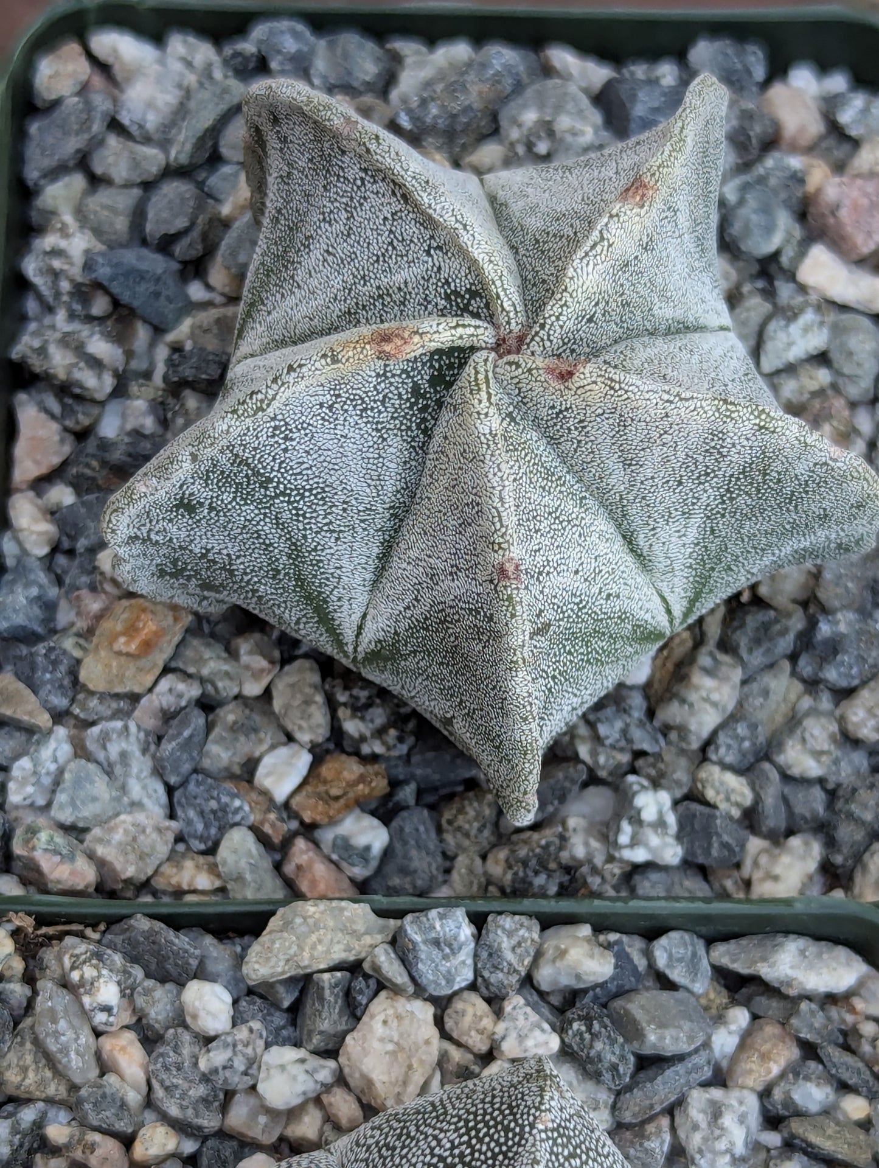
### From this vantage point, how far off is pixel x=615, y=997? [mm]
Pixel x=615, y=997 sits about 177 mm away.

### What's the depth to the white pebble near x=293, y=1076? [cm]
It's roughly 17.3 cm from the lens.

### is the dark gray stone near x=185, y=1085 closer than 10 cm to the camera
No.

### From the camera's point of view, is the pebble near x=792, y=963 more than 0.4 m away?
No.

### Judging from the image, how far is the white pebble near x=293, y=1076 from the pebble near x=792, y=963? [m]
approx 0.052 m

